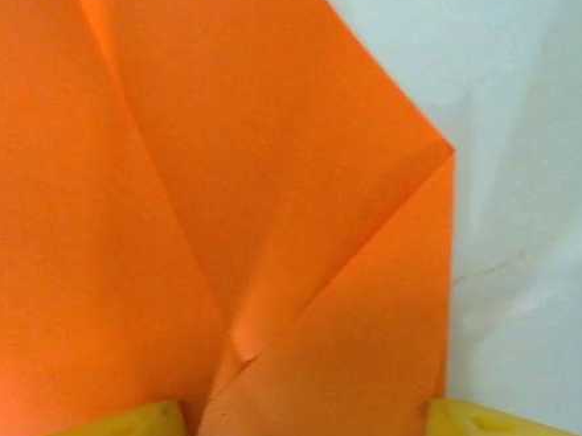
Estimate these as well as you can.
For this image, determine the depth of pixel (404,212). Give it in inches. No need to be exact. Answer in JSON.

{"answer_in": 4}

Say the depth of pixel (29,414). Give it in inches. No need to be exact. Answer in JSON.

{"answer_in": 4}

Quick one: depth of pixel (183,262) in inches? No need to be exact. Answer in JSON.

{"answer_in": 4}

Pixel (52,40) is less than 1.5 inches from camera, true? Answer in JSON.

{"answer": false}

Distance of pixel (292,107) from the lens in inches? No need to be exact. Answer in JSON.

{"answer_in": 3}

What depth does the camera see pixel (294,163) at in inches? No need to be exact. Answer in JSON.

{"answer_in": 3}

